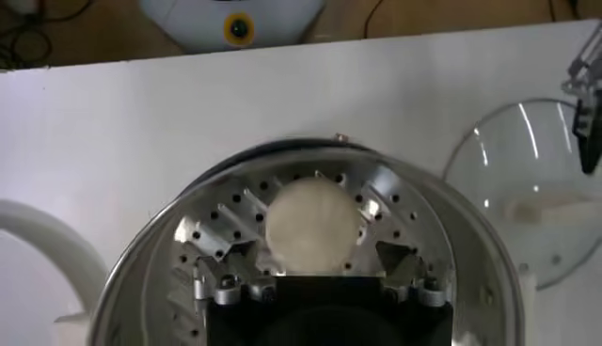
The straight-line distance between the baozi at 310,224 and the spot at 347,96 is 23 centimeters.
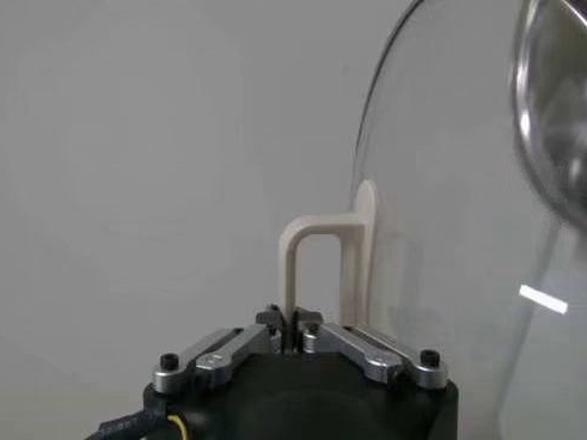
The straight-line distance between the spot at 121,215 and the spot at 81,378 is 29 centimeters.
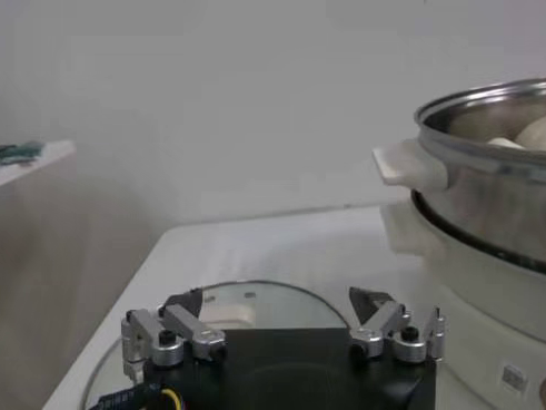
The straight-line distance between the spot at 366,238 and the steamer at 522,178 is 37 centimeters.
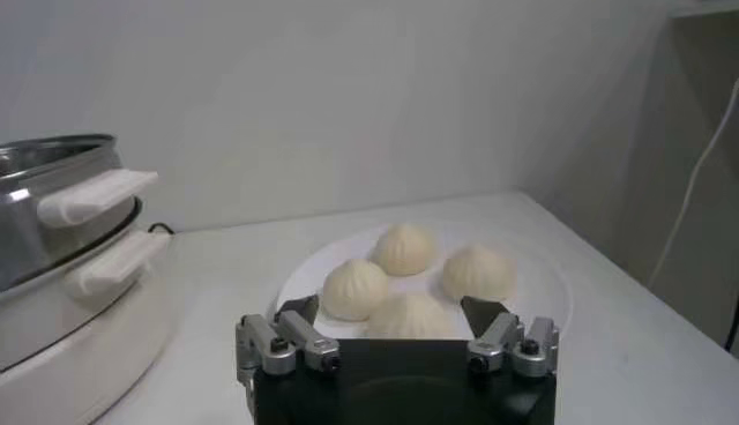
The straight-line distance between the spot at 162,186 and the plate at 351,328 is 48 centimeters.
